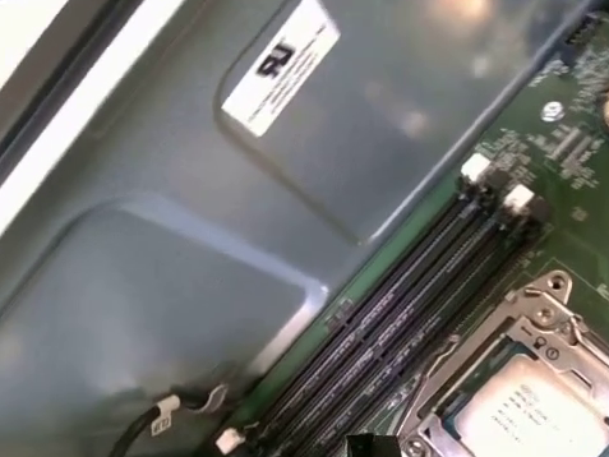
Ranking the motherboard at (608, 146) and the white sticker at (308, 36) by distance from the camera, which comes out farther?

The motherboard

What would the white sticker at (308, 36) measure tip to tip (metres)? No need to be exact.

0.03 m

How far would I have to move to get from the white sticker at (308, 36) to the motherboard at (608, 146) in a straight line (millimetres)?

135 mm

